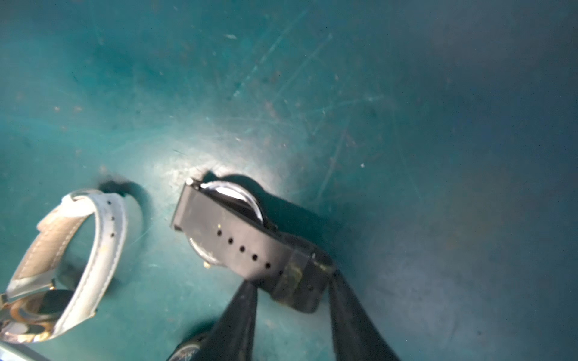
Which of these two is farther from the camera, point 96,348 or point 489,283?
point 96,348

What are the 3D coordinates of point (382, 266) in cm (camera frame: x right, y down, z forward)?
(4.7, 4.3, 10.1)

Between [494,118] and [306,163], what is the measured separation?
84 millimetres

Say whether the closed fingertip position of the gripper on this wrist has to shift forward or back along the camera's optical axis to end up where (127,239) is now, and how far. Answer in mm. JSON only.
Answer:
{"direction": "forward", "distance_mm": 18}

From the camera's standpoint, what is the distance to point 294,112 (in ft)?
0.313

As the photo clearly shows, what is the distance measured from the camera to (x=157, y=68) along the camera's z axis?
9.9 centimetres

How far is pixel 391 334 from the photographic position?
0.105 m

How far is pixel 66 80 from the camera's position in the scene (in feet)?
0.339

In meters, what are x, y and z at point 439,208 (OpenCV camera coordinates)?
(0.071, 0.015, 0.095)

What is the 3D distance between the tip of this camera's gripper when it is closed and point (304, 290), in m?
0.011

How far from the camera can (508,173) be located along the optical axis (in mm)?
91

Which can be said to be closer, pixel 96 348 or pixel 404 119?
pixel 404 119

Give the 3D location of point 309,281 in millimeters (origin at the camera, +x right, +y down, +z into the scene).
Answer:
(9, 42, 85)

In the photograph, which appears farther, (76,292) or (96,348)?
(96,348)

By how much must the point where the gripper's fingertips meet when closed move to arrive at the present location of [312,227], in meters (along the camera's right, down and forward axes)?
(0.007, -0.026, 0.007)

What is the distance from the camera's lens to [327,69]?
92 millimetres

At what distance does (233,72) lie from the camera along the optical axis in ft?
0.314

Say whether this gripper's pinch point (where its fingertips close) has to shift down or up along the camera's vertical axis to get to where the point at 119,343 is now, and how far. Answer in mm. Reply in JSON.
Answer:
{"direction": "down", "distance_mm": 43}

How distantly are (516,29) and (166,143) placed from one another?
0.163 metres

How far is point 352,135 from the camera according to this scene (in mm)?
95

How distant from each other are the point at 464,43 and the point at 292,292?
12.3 cm

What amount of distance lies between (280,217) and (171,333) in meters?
0.092

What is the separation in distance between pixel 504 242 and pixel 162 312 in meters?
0.180

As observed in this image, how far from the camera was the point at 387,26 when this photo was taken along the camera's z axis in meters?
0.088

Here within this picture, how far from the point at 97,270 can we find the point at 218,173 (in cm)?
7.0
